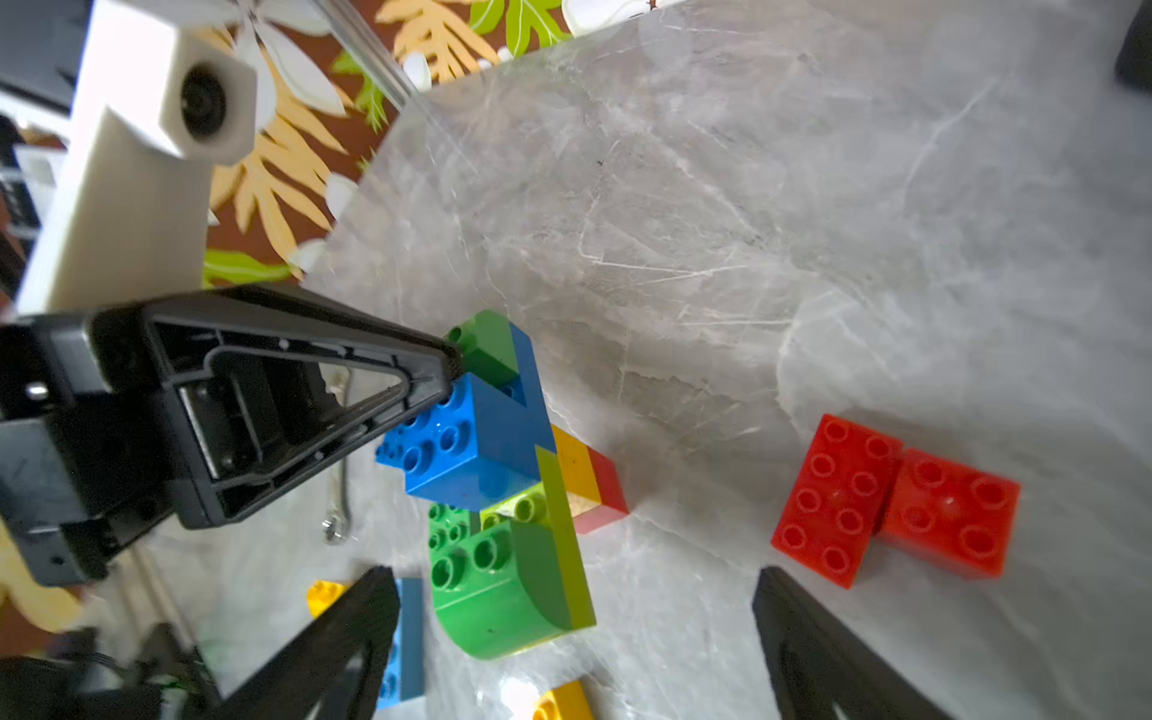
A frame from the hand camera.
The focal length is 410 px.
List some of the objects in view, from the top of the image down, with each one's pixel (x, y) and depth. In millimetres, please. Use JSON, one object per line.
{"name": "yellow toy brick", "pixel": [578, 474], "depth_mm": 200}
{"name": "yellow toy brick", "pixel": [545, 503], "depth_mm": 154}
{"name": "red toy brick", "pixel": [612, 507], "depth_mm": 219}
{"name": "red toy brick", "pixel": [833, 510], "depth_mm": 176}
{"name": "red toy brick", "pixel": [958, 518], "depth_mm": 142}
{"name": "metal wrench", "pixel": [336, 524], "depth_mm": 342}
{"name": "green toy brick", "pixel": [498, 591], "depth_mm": 120}

